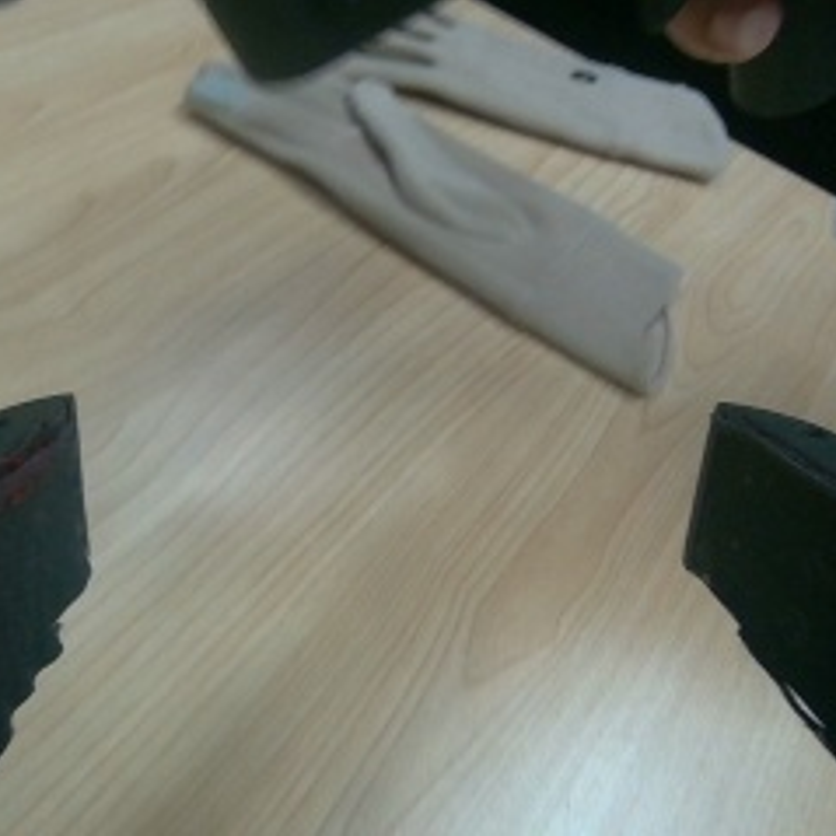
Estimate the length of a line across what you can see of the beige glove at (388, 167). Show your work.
True size ≈ 23.3 cm
Endpoints: (223, 67), (671, 340)
Size in pixels = √((671 - 223)² + (340 - 67)²) = 525 px
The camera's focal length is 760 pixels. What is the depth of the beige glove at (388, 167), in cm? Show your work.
Distance from the camera = focal length × true size / size in pixels = 760 × 23.3 / 525 = 33.7 cm
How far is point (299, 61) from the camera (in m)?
0.11
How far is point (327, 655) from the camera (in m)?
0.21
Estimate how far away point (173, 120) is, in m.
0.35
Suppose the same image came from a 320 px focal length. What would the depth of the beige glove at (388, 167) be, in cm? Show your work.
Distance from the camera = focal length × true size / size in pixels = 320 × 23.3 / 525 = 14.2 cm
